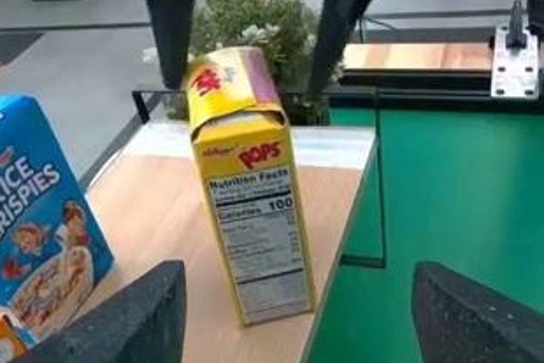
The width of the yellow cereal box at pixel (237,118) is 39 millimeters.
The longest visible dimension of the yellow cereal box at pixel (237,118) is 139 millimeters.
